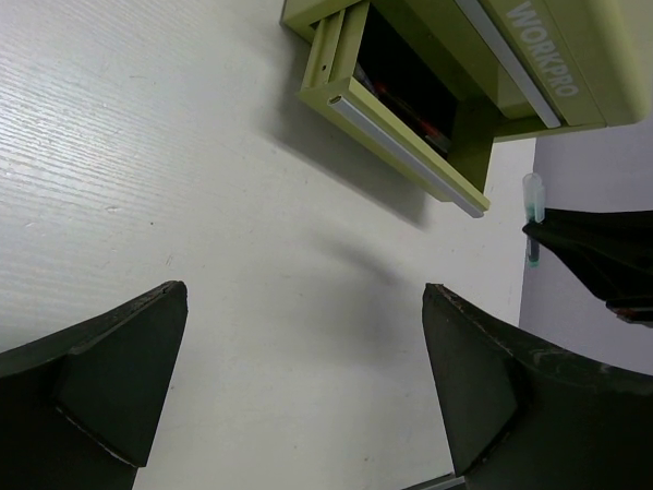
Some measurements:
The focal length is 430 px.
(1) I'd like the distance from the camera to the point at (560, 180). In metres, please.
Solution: The camera is 0.785 m from the point at (560, 180).
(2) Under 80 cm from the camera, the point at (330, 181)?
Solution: yep
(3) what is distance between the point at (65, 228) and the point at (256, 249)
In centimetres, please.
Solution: About 13.3 cm, straight-line.
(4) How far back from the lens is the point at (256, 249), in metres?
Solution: It's 0.330 m away.
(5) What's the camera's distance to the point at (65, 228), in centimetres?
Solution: Roughly 23.4 cm from the viewpoint.
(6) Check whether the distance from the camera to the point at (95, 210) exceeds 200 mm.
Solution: yep
